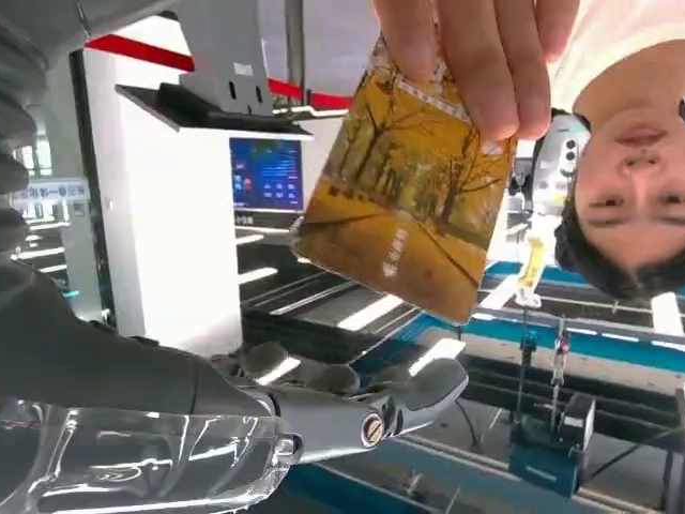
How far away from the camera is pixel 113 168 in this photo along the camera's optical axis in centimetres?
330.0

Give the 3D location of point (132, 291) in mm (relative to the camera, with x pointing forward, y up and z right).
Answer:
(3439, -260, -1571)

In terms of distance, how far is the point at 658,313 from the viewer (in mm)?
4473

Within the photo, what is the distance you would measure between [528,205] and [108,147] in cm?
285.6

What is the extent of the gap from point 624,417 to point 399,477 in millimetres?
1668

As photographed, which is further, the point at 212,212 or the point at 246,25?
the point at 212,212

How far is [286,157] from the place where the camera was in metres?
8.122

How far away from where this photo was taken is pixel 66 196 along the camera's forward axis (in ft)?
11.124

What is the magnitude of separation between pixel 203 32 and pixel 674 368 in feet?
14.078

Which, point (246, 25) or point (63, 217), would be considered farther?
point (63, 217)

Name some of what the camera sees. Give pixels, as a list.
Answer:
- card (407,189)

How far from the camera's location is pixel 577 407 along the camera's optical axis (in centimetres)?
185.3

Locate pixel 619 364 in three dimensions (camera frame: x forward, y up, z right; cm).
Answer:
(378.1, -88.5, 227.5)

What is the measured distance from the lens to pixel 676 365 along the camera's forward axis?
12.379 ft

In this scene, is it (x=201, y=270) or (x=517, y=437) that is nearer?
(x=517, y=437)

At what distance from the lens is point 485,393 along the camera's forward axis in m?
3.530

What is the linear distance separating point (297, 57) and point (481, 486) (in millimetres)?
2112

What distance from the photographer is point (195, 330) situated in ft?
12.461
